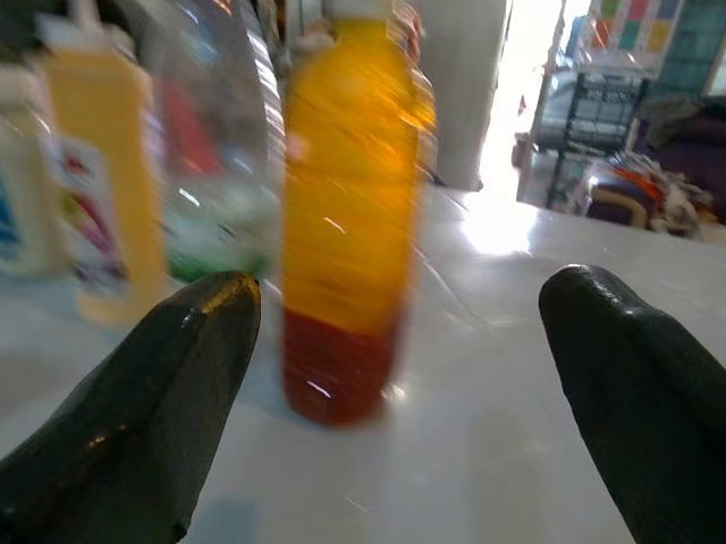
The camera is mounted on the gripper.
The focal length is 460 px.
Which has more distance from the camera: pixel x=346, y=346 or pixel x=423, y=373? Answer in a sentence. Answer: Of pixel x=423, y=373 and pixel x=346, y=346, the more remote from the camera is pixel x=423, y=373.
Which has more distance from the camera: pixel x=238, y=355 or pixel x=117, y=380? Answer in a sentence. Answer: Of pixel x=117, y=380 and pixel x=238, y=355, the more remote from the camera is pixel x=238, y=355.
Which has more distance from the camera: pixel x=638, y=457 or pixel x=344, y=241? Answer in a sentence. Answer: Of pixel x=344, y=241 and pixel x=638, y=457, the more remote from the camera is pixel x=344, y=241.
